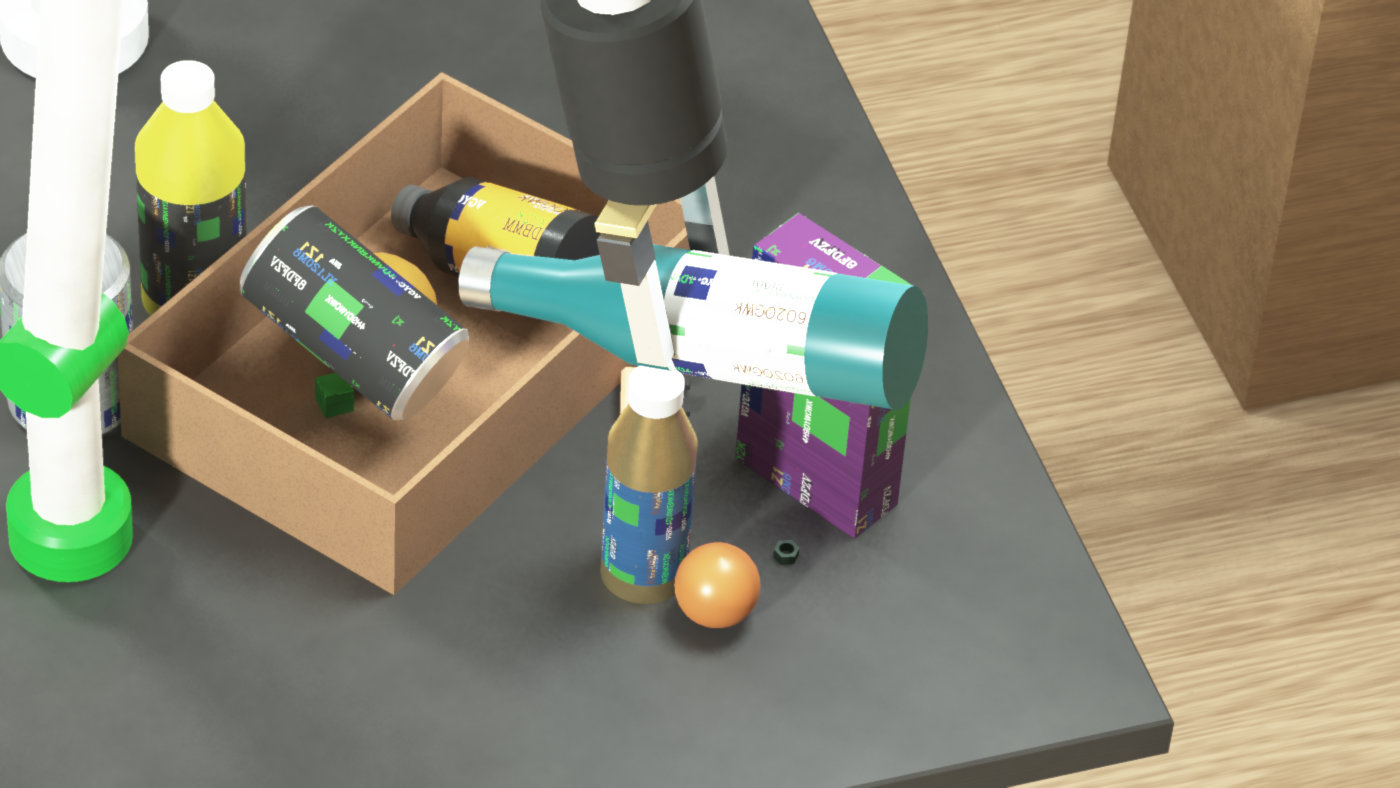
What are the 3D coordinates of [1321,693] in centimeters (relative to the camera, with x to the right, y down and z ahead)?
(46.4, 22.3, 343.2)

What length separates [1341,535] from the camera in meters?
3.548

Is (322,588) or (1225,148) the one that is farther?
(1225,148)

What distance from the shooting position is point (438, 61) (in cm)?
290.7

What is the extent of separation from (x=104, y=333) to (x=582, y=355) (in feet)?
0.998

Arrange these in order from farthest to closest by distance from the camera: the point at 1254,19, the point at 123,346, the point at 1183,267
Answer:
the point at 1183,267 → the point at 1254,19 → the point at 123,346

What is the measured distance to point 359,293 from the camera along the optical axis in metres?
2.586

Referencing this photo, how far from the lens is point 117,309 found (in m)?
2.494

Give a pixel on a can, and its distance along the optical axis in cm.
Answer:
(354,312), 258.3 cm

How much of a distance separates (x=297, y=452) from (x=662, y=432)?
211 mm

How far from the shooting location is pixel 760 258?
2556 mm

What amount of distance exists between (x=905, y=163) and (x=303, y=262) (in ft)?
4.261

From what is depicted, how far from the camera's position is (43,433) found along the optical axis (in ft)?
8.248

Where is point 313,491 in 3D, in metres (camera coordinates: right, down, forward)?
(-0.216, 0.055, 2.574)

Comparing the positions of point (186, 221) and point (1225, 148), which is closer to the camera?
point (186, 221)

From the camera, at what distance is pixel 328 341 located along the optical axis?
259.1cm

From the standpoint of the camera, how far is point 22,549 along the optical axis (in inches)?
101.17

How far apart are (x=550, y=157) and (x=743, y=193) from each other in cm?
13.8

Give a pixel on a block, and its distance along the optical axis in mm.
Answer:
(334, 395), 2666 mm
